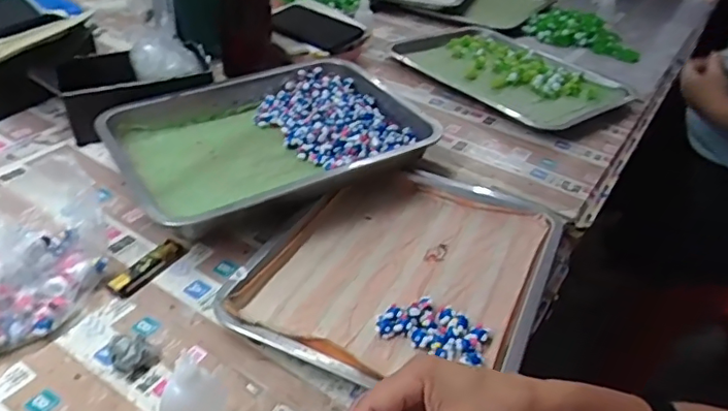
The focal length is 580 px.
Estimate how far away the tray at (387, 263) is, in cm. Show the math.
Endpoints: (219, 289), (544, 289)
Real size ≈ 32.5 cm
Size in pixels = 544 - 219 = 325 px
Depth = focal length × real size / size in pixels = 580 × 32.5 / 325 = 58.0 cm
